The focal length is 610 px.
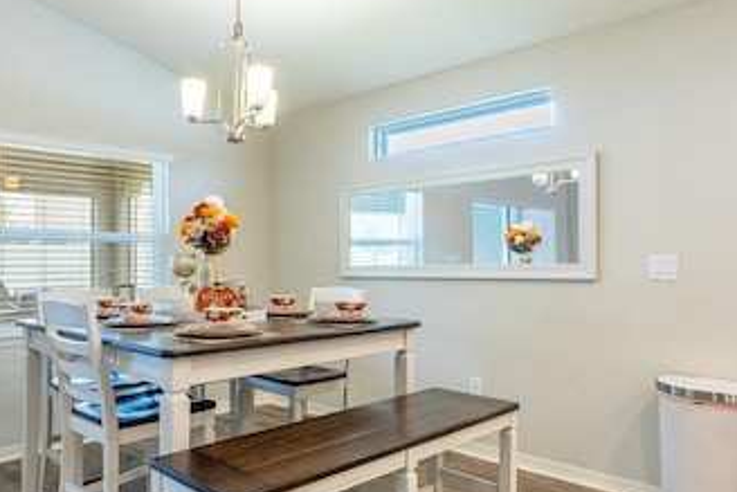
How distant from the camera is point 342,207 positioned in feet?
14.7

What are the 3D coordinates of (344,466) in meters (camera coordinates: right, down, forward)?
(-0.07, 0.64, 1.69)

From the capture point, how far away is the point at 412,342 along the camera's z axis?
278 centimetres

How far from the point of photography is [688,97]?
317 cm

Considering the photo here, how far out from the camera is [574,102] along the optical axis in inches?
137

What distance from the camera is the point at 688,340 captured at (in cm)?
306

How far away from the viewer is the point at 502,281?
12.1 ft

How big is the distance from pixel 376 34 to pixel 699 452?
266 centimetres

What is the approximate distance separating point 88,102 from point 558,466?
357 centimetres

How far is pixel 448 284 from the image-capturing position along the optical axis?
3.90 m

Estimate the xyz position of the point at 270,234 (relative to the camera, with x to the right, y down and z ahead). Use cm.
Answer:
(-82, -7, 496)

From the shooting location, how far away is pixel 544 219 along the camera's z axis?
3.53 m

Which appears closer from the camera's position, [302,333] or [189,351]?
[189,351]

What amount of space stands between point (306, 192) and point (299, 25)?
136cm

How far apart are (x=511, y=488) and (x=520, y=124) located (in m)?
2.06

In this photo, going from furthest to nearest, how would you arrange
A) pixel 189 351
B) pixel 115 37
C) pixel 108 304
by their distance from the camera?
1. pixel 115 37
2. pixel 108 304
3. pixel 189 351

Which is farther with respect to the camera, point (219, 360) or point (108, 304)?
point (108, 304)

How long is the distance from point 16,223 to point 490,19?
291 centimetres

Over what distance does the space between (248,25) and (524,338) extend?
2411 millimetres

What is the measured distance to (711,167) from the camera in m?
3.07

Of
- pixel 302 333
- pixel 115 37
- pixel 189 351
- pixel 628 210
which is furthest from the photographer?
pixel 115 37

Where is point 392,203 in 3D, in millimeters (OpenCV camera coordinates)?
(126, -258, 4218)

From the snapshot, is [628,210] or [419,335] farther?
[419,335]
